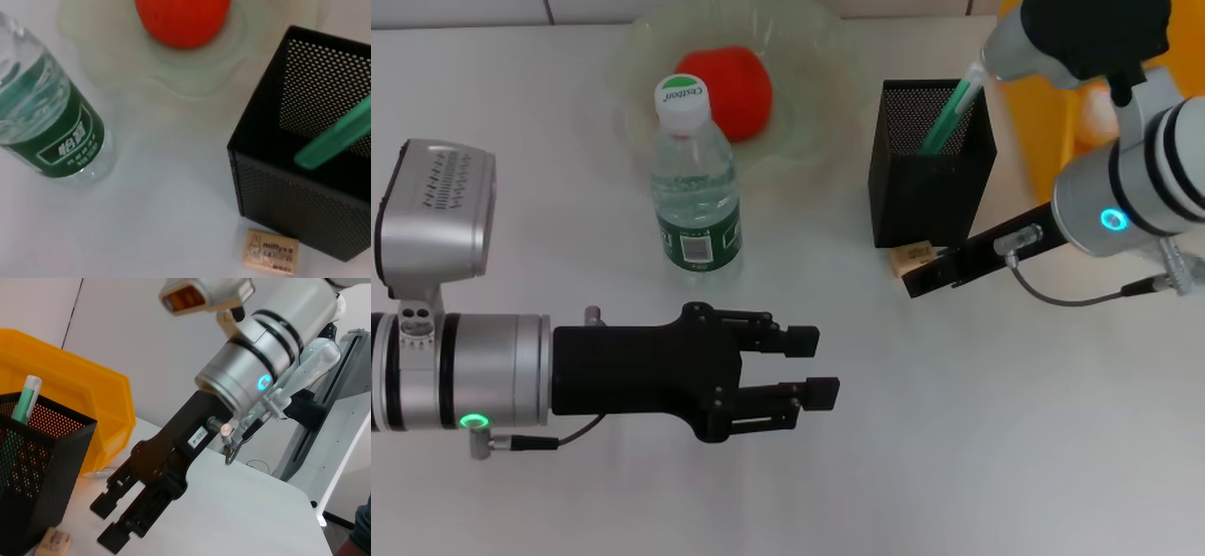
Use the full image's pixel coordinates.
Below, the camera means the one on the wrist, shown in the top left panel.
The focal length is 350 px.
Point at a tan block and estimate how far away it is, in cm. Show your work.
Location: (271, 252)
Edge pixels: (245, 246), (297, 258)
Span in the image = √((297 - 245)² + (258 - 246)²) = 53 px
Real span ≈ 3.1 cm
Distance = focal length · real span / span in the image = 350 · 3.1 / 53 = 20.5 cm
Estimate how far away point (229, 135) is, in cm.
27.2
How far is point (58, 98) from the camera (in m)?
0.201
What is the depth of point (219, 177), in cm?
25.7
